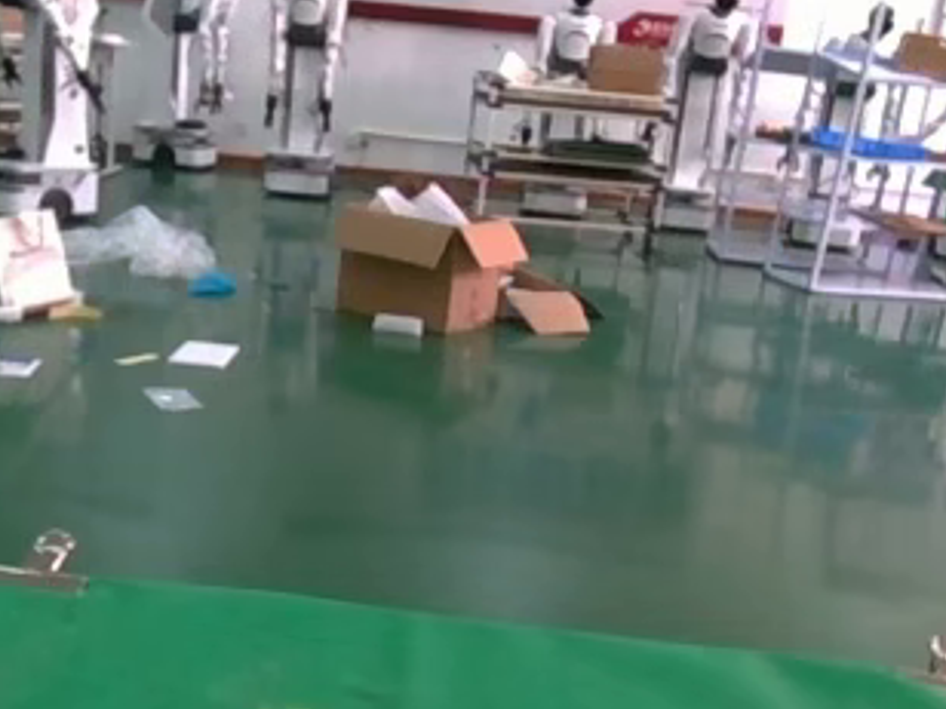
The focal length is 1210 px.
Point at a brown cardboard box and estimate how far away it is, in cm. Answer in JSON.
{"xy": [416, 268], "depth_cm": 422.3}
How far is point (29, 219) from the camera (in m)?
3.970
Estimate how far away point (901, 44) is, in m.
5.435
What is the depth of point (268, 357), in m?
4.135
